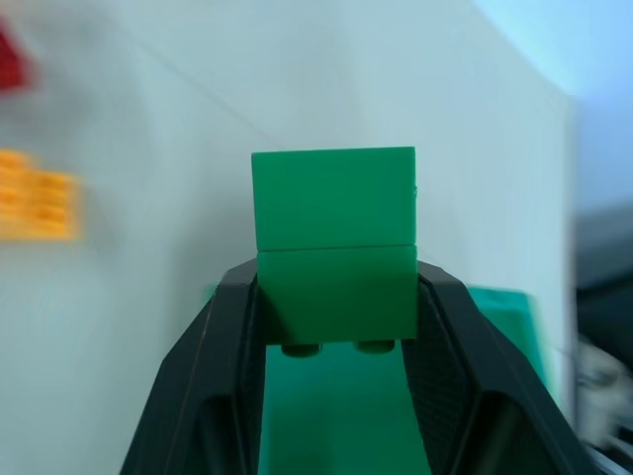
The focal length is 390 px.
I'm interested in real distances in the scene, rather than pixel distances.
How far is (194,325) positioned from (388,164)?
0.157 feet

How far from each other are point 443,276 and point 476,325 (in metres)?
0.017

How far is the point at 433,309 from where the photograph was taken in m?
0.072

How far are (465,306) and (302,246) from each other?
0.033 meters

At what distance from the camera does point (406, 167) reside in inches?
3.11

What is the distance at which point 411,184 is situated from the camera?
0.260 ft

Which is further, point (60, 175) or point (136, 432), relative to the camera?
point (60, 175)

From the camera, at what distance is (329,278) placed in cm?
7.9

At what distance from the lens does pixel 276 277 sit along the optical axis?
0.079m

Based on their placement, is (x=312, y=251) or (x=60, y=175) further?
(x=60, y=175)

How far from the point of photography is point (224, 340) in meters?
0.064

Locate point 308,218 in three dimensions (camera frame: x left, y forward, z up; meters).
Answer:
(0.001, 0.079, 0.004)

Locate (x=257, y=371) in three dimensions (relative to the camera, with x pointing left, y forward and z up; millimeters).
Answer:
(10, 72, -25)

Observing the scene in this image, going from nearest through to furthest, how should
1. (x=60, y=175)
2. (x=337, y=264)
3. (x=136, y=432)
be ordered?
1. (x=136, y=432)
2. (x=337, y=264)
3. (x=60, y=175)

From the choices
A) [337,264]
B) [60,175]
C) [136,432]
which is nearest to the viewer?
[136,432]

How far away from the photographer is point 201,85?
27.2 centimetres

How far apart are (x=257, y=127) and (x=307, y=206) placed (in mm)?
221

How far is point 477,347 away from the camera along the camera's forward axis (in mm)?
62

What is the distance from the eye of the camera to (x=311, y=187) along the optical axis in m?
0.079

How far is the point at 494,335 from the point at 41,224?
0.195 meters

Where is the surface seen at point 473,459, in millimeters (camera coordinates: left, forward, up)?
(-26, 62, -36)
